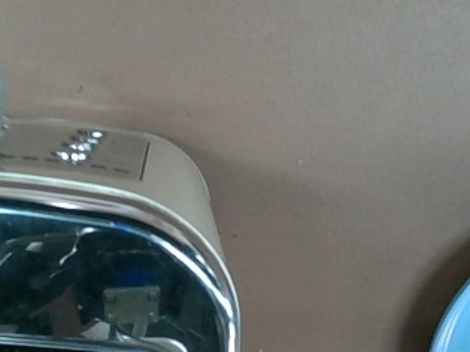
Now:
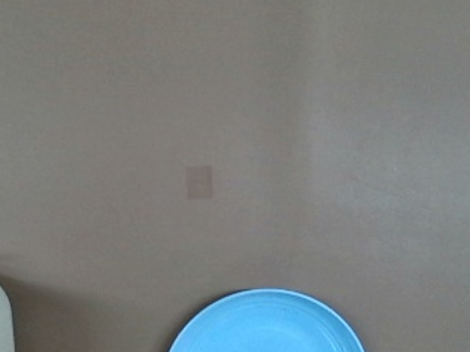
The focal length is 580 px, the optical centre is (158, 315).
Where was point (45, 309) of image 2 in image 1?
[252, 208]
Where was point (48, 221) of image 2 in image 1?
[281, 51]
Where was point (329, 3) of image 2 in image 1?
out of view
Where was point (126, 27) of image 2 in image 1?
out of view
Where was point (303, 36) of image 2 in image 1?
out of view
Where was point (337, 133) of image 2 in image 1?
out of view
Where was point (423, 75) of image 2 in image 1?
out of view
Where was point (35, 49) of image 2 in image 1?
out of view
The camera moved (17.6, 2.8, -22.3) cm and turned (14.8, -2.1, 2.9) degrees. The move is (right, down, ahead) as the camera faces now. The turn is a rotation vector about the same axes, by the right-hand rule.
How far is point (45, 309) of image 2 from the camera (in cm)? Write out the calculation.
Match in image 1: (252, 208)
Lens distortion: small
Corrected for the turn = (252, 208) rotated by (-14.8, 2.1, -2.9) degrees = (271, 354)
Shift in x = 271 − 45 = 226 px
Pixels from centre = 271 − 158 = 113 px
Depth = (focal length × move right − pixels from centre × move ahead) / shift = (580 × 17.6 − 113 × (-22.3)) / 226 = (10208 − (-2519.9)) / 226 = 12727.9 / 226 = 56.3 cm
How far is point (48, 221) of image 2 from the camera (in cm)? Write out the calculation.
Match in image 1: (281, 51)
Lens distortion: small
Corrected for the turn = (281, 51) rotated by (-14.8, 2.1, -2.9) degrees = (284, 209)
Shift in x = 284 − 48 = 236 px
Pixels from centre = 284 − 158 = 126 px
Depth = (focal length × move right − pixels from centre × move ahead) / shift = (580 × 17.6 − 126 × (-22.3)) / 236 = (10208 − (-2809.8)) / 236 = 13017.8 / 236 = 55.2 cm
